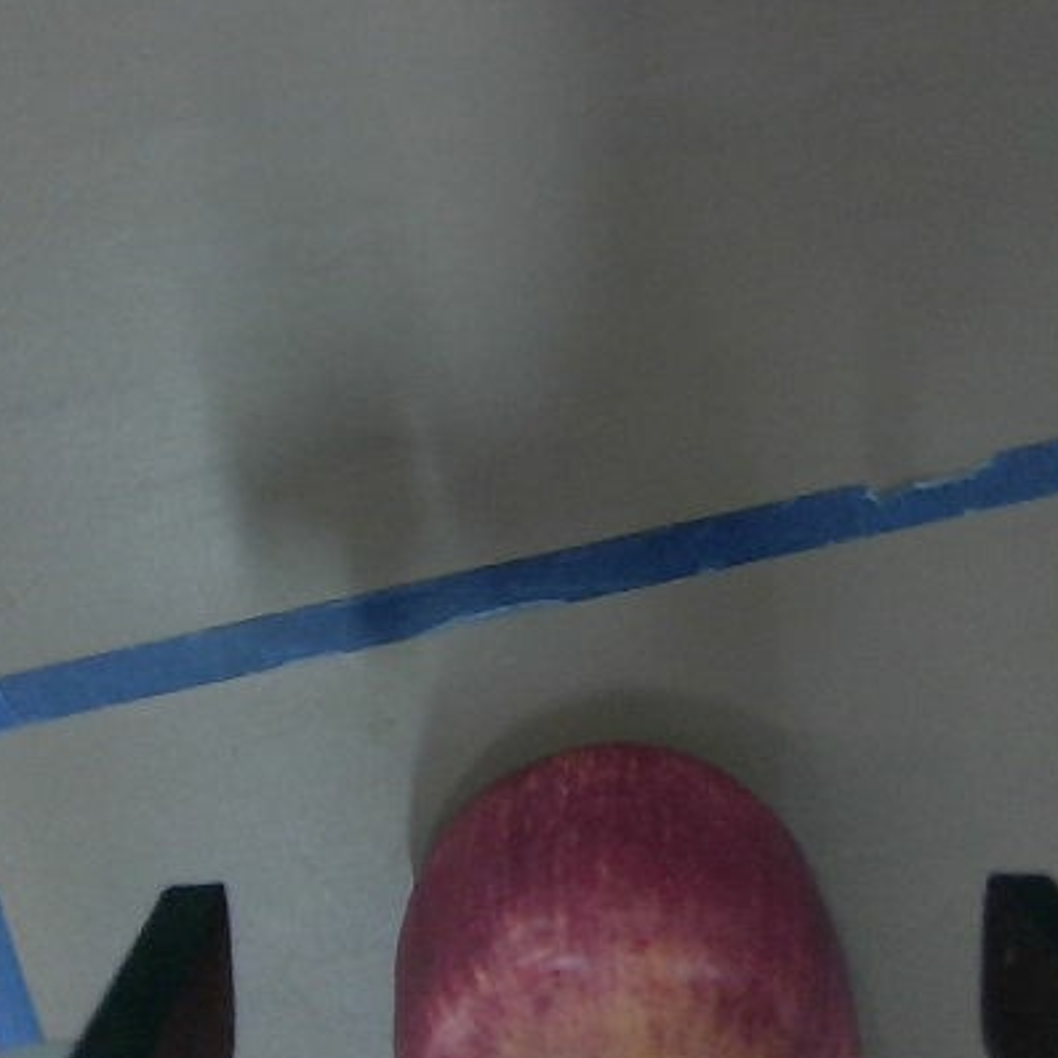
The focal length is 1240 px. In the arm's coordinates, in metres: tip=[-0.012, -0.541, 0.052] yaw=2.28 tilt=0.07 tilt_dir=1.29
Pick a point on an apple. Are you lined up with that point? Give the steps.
Apple: at (616, 931)
Spot straight below the gripper: (564, 736)
Error right in the picture ≈ 0.004 m
Error up in the picture ≈ -0.011 m
Picture right, in the arm's axes = (cos(yaw), sin(yaw)) = (cos(2.28), sin(2.28)) = (-0.651, 0.759)
Picture up, in the arm's axes = (-sin(yaw), cos(yaw)) = (-0.759, -0.651)
Move = error right × picture right + error up × picture up = 0.004 × (-0.651, 0.759) + (-0.011) × (-0.759, -0.651) = (0.006, 0.010) m
Goal = tip + move = (-0.012, -0.541) + (0.006, 0.010) = (-0.006, -0.531) m
Distance to move = √(0.006² + 0.010²) = 0.012 m
Lined up (within 0.02 m)? 0.012 < 0.02, so yes
